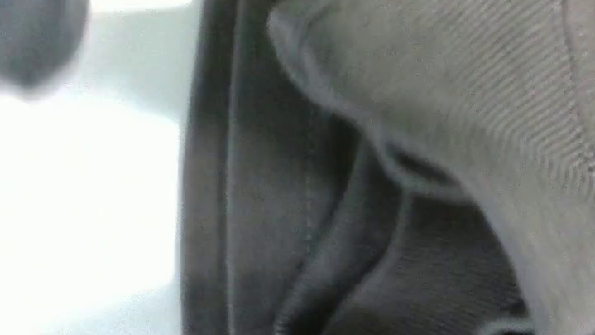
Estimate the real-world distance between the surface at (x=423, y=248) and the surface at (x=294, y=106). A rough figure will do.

Approximately 35 millimeters

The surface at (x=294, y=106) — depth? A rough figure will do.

Approximately 134 millimeters

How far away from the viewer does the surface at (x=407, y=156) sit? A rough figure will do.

Approximately 125 millimeters

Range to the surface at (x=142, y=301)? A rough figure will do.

Approximately 136 millimeters

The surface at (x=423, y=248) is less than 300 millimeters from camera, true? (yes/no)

Yes

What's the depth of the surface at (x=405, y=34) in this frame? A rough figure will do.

Approximately 128 millimeters

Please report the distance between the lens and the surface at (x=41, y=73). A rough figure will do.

Approximately 123 millimeters

